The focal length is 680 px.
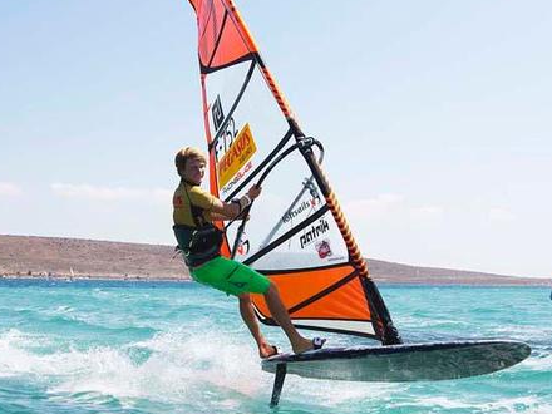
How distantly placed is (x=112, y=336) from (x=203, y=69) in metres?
9.13

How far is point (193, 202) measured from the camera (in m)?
6.21

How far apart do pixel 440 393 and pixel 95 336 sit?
9075mm

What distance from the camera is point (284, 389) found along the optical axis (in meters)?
9.51

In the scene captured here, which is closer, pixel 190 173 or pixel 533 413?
pixel 190 173

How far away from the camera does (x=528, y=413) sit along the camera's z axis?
857 centimetres

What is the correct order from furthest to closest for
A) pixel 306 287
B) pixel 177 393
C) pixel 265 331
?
pixel 265 331 > pixel 177 393 > pixel 306 287

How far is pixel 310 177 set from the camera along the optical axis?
22.6 ft

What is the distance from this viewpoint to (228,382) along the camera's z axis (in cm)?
1014

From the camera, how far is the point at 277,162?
714cm

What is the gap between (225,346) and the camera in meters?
14.4

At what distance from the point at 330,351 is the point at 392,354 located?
578mm

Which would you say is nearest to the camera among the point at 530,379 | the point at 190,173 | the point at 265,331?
the point at 190,173

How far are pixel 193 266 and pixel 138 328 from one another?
42.4 feet

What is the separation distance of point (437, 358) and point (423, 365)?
0.68 feet

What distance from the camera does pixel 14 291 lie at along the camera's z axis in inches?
1764

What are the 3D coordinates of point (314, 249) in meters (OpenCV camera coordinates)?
(0.39, 0.45, 7.11)

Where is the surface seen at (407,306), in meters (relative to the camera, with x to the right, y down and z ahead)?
(6.67, 5.15, 35.06)

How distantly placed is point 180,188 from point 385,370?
2681 mm

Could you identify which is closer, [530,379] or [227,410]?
[227,410]

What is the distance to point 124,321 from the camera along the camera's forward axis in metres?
21.1

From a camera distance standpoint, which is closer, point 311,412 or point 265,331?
point 311,412

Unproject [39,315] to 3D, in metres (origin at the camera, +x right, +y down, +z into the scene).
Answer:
(-8.11, 3.73, 22.94)
